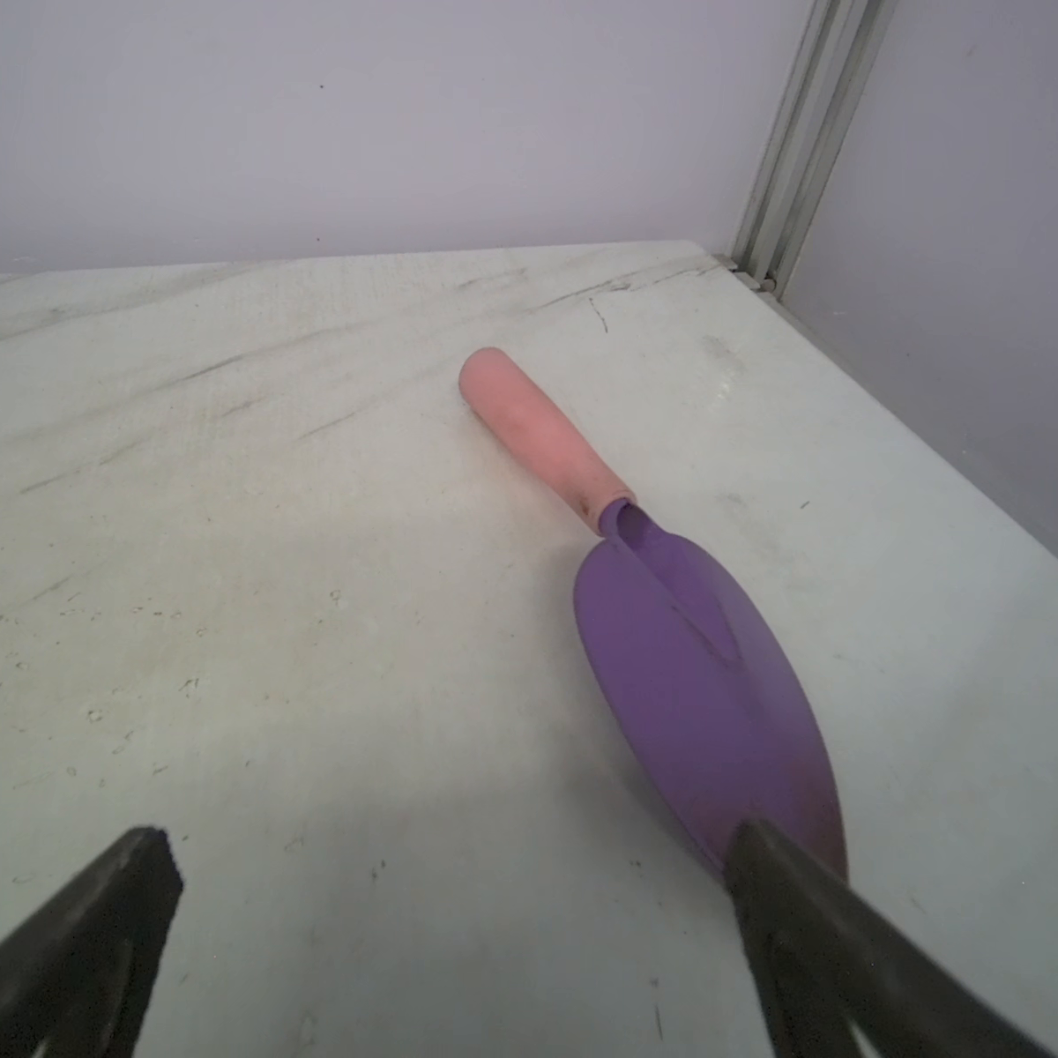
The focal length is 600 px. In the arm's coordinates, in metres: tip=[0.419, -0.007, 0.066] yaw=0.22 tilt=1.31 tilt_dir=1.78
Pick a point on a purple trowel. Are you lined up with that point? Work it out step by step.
Purple trowel: at (685, 651)
Spot straight below the gripper: (437, 961)
Offset right in the image: about 0.063 m
Offset up in the image: about 0.057 m
Image right, in the arm's axes = (cos(yaw), sin(yaw)) = (cos(0.22), sin(0.22)) = (0.976, 0.218)
Image up, in the arm's axes = (-sin(yaw), cos(yaw)) = (-0.218, 0.976)
Move = offset right * image right + offset up * image up = 0.063 * (0.976, 0.218) + 0.057 * (-0.218, 0.976) = (0.049, 0.069) m
Goal = tip + move = (0.419, -0.007) + (0.049, 0.069) = (0.468, 0.062) m
Distance to move = sqrt(0.049^2 + 0.069^2) = 0.085 m
Lined up (within 0.02 m)? 0.085 >= 0.02, so no
